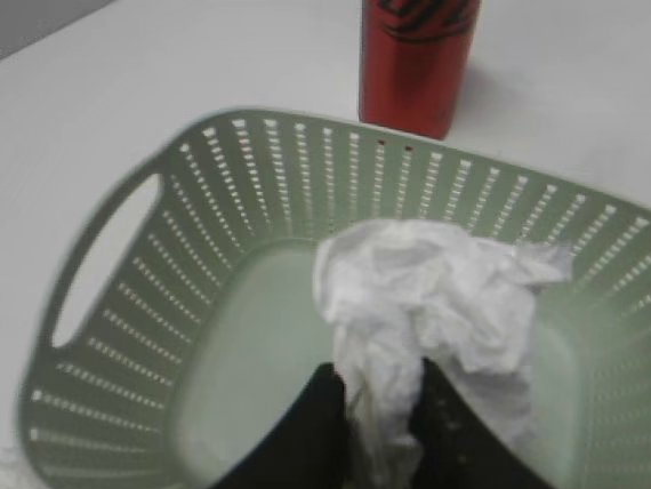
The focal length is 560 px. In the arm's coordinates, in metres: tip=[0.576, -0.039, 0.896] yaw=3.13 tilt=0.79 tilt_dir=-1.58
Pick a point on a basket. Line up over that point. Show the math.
Basket: at (109, 246)
Going straight down, the gripper lands at: (376, 403)
Offset right in the picture ≈ -0.132 m
Offset up in the picture ≈ 0.098 m
Picture right, in the arm's axes = (cos(yaw), sin(yaw)) = (cos(3.13), sin(3.13)) = (-1.000, 0.012)
Picture up, in the arm's axes = (-sin(yaw), cos(yaw)) = (-0.012, -1.000)
Move = offset right · picture right + offset up · picture up = -0.132 · (-1.000, 0.012) + 0.098 · (-0.012, -1.000) = (0.131, -0.100) m
Goal = tip + move = (0.576, -0.039) + (0.131, -0.100) = (0.707, -0.139) m
Length of the move = √(0.131² + (-0.100)²) = 0.165 m
Lined up to begin with (within 0.02 m)? 0.165 ≥ 0.02, so no
